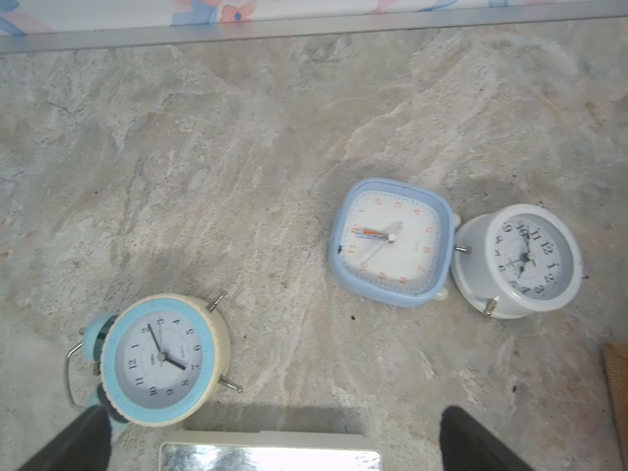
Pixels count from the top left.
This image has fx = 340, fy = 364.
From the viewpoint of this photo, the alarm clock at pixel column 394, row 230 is 275 mm away.
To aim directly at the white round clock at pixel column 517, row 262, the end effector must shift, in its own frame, down.
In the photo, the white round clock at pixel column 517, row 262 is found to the right of the gripper.
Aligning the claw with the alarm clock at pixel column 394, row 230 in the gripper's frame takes 91 mm to the right and 38 mm down.
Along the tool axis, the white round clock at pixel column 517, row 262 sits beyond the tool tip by 166 mm.
